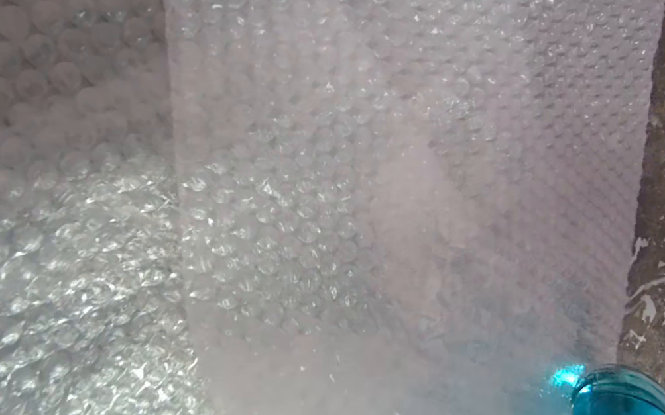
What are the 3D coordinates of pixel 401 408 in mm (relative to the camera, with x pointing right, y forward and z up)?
(37, 248, -105)

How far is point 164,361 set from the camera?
0.182 metres

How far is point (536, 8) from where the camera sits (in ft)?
0.829

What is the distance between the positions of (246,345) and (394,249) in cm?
8.6

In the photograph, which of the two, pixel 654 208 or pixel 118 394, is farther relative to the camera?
pixel 654 208

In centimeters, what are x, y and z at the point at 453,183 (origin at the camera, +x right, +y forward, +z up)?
(6.2, 24.2, 1.1)

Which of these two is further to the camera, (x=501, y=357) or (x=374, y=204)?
(x=501, y=357)

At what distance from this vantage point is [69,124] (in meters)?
0.154

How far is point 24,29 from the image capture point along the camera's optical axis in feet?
0.473

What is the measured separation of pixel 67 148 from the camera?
155mm

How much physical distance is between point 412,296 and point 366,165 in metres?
0.073

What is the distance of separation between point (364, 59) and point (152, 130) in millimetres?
99

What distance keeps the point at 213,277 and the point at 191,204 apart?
1.24 inches

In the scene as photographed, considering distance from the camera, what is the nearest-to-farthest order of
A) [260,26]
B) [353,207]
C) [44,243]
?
[44,243] → [260,26] → [353,207]

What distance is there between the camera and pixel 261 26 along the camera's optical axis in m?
0.182

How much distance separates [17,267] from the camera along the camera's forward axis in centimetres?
15.1

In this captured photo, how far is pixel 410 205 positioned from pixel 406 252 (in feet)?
0.075

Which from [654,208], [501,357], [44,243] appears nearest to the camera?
[44,243]

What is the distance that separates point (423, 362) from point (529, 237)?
96 mm

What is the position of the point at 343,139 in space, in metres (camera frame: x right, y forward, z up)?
(0.004, 0.208, 0.029)

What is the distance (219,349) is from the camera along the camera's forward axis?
0.632ft

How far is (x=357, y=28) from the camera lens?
20.3cm

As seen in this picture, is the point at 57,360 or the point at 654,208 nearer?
the point at 57,360
